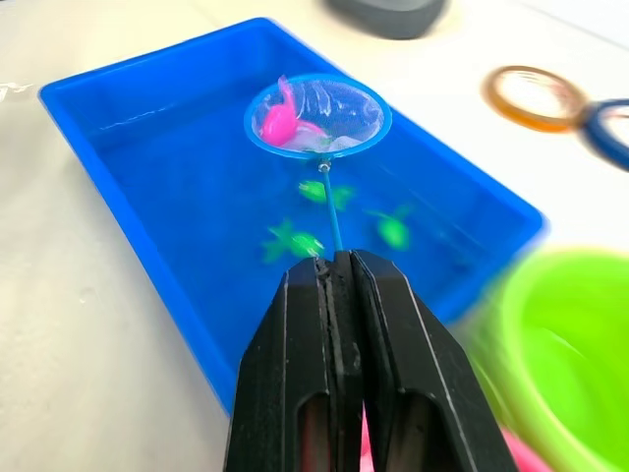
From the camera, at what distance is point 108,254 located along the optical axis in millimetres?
259

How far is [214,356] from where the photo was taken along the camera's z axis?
0.558 feet

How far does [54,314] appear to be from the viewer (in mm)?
235

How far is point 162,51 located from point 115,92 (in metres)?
0.048

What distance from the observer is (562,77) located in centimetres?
42.5

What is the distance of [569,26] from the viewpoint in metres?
0.496

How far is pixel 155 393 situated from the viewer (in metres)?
0.208

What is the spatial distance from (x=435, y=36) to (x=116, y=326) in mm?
467

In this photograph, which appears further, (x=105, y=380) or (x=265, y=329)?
(x=105, y=380)

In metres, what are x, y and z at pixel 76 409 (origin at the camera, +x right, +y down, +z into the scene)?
(-0.128, 0.095, 0.204)

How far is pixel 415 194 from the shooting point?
0.263 m

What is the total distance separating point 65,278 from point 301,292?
24.2 cm

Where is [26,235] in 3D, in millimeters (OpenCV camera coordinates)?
(-205, 2, 270)

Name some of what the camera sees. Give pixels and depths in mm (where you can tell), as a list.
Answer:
- pink fish [277, 122]: 231 mm
- net [316, 115]

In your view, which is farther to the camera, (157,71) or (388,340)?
(157,71)

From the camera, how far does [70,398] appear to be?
20.7 centimetres

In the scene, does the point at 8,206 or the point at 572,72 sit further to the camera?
the point at 572,72

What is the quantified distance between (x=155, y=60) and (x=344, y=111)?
0.163m
